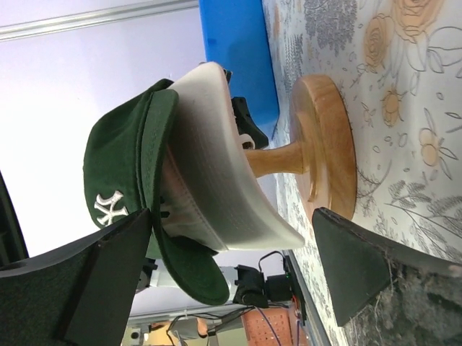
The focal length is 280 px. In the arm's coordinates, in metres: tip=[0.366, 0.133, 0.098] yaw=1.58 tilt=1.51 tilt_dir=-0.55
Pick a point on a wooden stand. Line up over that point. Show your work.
Wooden stand: pixel (320, 154)
Where the gripper would land: (410, 191)
Offset right in the picture ≈ -0.002 m
Offset up in the picture ≈ -0.086 m (measured in the arm's xy plane; from this camera angle, the point appears above the landing spot)
Picture right, in the arm's axes = (cos(yaw), sin(yaw)) = (cos(1.58), sin(1.58)) = (-0.009, 1.000)
Picture up, in the arm's axes = (-sin(yaw), cos(yaw)) = (-1.000, -0.009)
Move = offset right · picture right + offset up · picture up = -0.002 · (-0.009, 1.000) + (-0.086) · (-1.000, -0.009) = (0.086, -0.001) m
Target = tip + move = (0.366, 0.133) + (0.086, -0.001) = (0.452, 0.132) m
Distance to move = √(0.086² + (-0.001)²) = 0.086 m
Already lined up (within 0.02 m)? 0.086 ≥ 0.02, so no
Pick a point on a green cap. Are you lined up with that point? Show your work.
Green cap: pixel (125, 151)
Where the gripper would land: (410, 191)
Offset right in the picture ≈ -0.029 m
Offset up in the picture ≈ -0.060 m (measured in the arm's xy plane; from this camera angle, the point appears above the landing spot)
Picture right, in the arm's axes = (cos(yaw), sin(yaw)) = (cos(1.58), sin(1.58)) = (-0.009, 1.000)
Picture up, in the arm's axes = (-sin(yaw), cos(yaw)) = (-1.000, -0.009)
Move = offset right · picture right + offset up · picture up = -0.029 · (-0.009, 1.000) + (-0.060) · (-1.000, -0.009) = (0.060, -0.028) m
Target = tip + move = (0.366, 0.133) + (0.060, -0.028) = (0.426, 0.105) m
Distance to move = √(0.060² + (-0.028)²) = 0.066 m
Lined up (within 0.02 m)? 0.066 ≥ 0.02, so no
